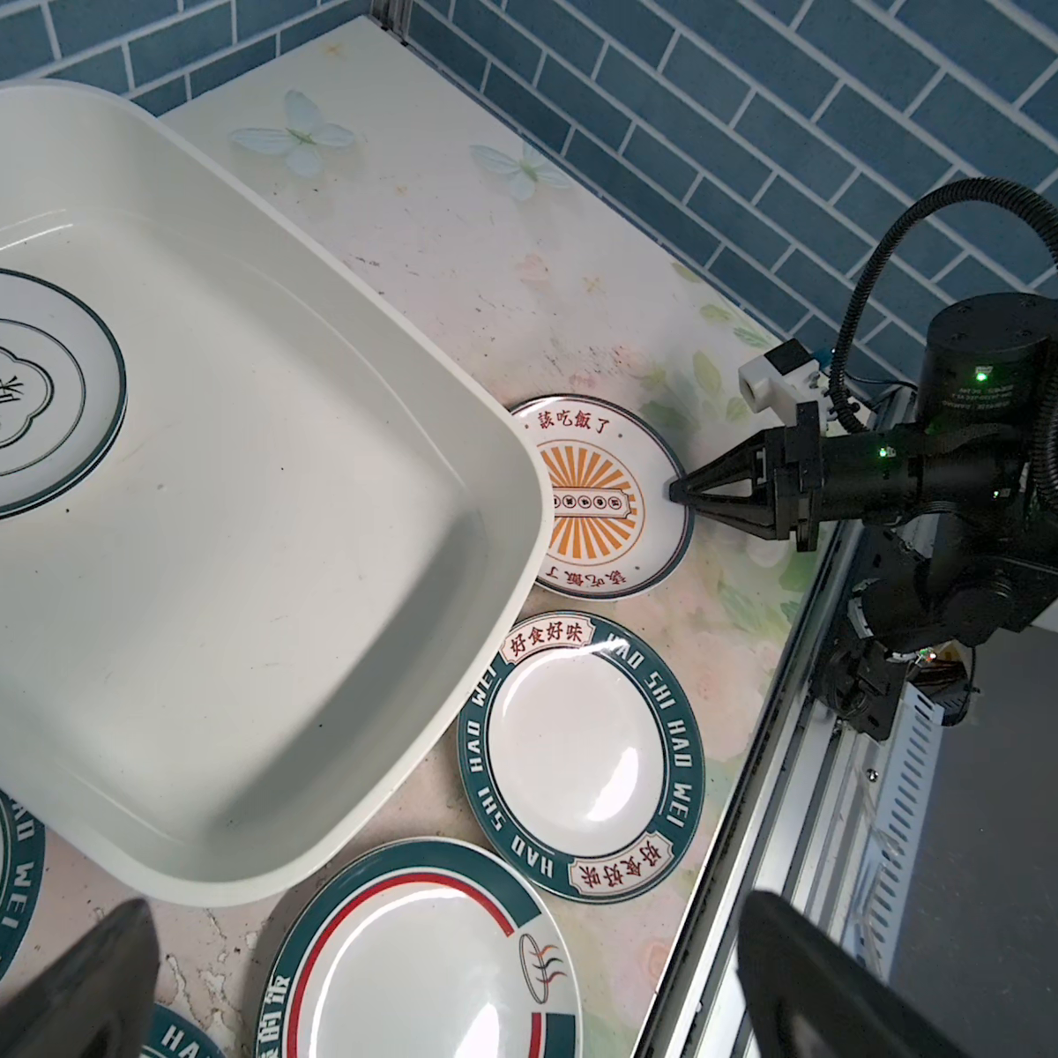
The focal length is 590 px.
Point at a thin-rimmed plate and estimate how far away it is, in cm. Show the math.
Position in the image: (423, 957)
Edges: (282, 948), (565, 948)
Apparent size = 565 - 282 = 283 px
Real size ≈ 16.7 cm
Depth = focal length · real size / apparent size = 590 · 16.7 / 283 = 34.8 cm
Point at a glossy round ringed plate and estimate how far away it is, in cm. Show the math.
Position in the image: (576, 729)
Edges: (518, 870), (653, 649)
Apparent size = √((653 - 518)² + (870 - 649)²) = 259 px
Real size ≈ 17.7 cm
Depth = focal length · real size / apparent size = 590 · 17.7 / 259 = 40.3 cm
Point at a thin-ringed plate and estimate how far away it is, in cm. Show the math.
Position in the image: (622, 531)
Edges: (591, 398), (623, 597)
Apparent size = √((623 - 591)² + (597 - 398)²) = 202 px
Real size ≈ 17.5 cm
Depth = focal length · real size / apparent size = 590 · 17.5 / 202 = 51.1 cm
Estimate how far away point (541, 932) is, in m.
0.363
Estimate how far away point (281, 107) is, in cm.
58.6
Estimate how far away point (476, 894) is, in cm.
36.1
